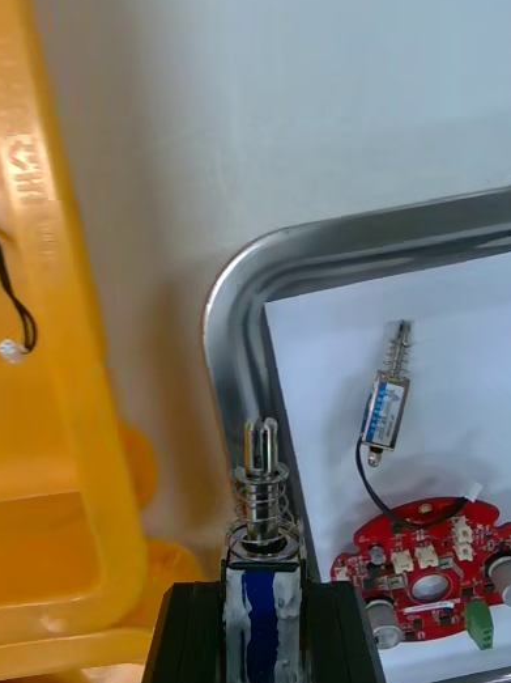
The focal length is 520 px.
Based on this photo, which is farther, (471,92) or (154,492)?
(154,492)

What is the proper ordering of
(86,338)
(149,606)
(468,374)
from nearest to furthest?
(86,338) < (149,606) < (468,374)

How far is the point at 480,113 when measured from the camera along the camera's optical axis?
201mm

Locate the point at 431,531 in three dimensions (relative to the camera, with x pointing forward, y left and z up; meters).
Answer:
(0.224, -0.079, -0.085)

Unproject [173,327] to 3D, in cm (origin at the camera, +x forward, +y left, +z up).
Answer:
(21.7, 3.5, 0.6)

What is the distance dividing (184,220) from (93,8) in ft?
0.269

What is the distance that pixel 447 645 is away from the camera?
0.832 feet

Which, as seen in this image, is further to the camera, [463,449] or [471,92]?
[463,449]

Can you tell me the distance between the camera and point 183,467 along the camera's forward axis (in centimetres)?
23.1

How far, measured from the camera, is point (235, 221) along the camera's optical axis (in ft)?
0.683

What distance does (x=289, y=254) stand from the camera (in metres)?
0.183

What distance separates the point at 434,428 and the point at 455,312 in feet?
0.173

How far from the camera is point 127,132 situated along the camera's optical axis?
0.201 m

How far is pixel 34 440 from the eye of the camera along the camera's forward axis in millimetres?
226

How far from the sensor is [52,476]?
22.9 cm

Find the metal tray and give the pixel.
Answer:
[234, 327]

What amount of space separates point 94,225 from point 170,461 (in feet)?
0.347

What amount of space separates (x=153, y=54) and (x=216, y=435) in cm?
15.4
